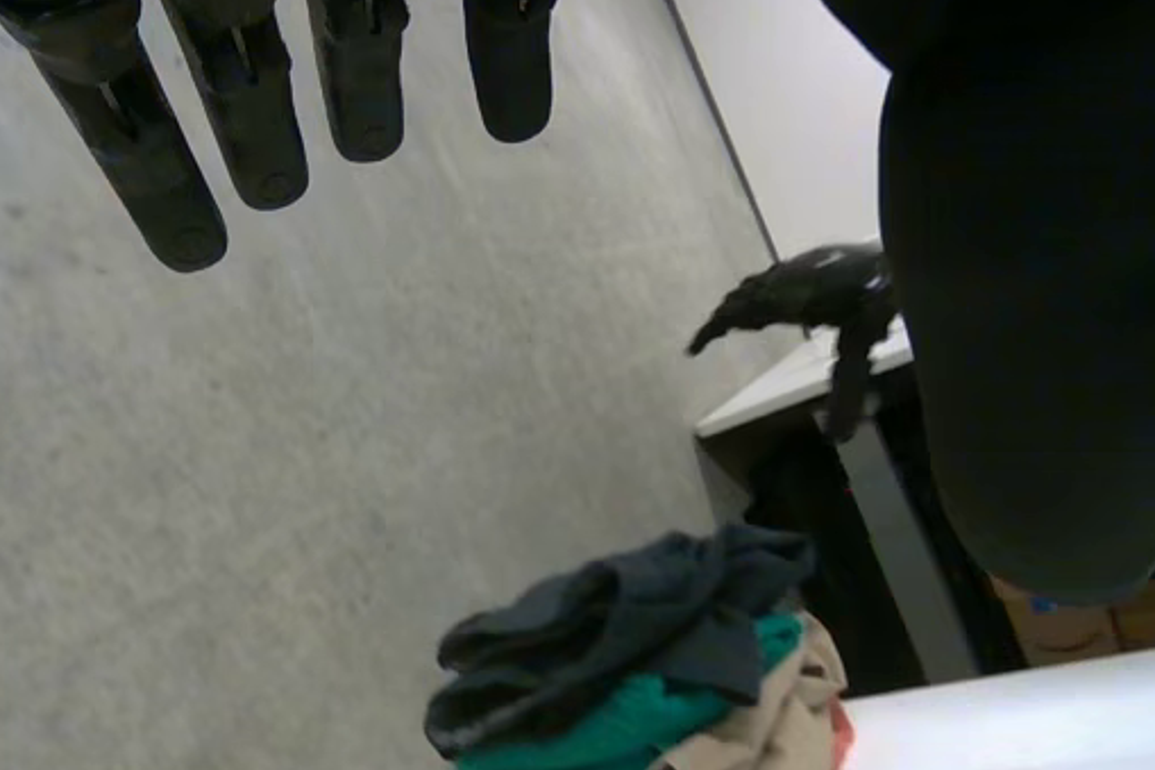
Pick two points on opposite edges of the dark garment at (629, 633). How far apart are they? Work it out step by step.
Physical size: about 22.9 cm
Endpoints: (442, 667), (773, 607)
Size in pixels = sqrt((773 - 442)^2 + (667 - 607)^2) = 336 px
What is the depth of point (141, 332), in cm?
80.8
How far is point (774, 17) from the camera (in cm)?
234.4
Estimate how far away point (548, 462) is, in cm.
130.3
